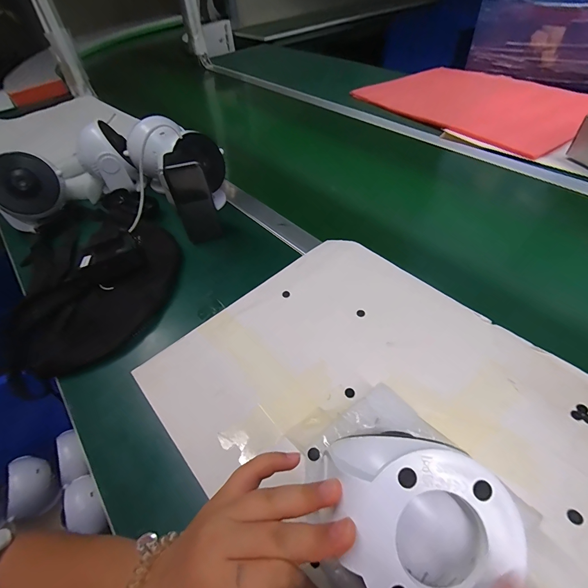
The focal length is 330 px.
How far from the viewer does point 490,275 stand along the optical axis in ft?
4.368

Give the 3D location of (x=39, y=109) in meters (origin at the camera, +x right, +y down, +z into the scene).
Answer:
(-0.821, -0.595, 1.053)

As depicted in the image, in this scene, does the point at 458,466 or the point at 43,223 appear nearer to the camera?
the point at 458,466

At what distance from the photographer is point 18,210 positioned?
0.551m

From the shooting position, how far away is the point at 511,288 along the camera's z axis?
1296 mm

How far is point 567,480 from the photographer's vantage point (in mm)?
277

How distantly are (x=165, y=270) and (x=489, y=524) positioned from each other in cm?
45.1

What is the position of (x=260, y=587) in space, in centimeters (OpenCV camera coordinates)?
(-1.6, 14.2, 15.8)

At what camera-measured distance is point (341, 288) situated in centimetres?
43.9

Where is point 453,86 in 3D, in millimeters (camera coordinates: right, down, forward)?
(458, -598, 941)

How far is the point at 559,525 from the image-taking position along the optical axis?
254 mm

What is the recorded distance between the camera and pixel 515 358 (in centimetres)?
35.1

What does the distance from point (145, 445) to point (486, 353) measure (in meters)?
0.365

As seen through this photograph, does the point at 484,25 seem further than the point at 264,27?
No

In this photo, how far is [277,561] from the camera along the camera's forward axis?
0.546 ft

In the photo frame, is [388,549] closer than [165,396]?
Yes

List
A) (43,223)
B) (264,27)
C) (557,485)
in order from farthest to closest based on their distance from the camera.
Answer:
(264,27)
(43,223)
(557,485)

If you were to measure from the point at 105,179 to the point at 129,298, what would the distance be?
0.985 feet

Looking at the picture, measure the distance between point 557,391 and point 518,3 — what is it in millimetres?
1057

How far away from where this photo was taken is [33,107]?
3.475 feet

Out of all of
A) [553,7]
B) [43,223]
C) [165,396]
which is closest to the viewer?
[165,396]

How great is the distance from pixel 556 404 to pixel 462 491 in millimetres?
223

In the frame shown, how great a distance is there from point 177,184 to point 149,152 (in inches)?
6.52
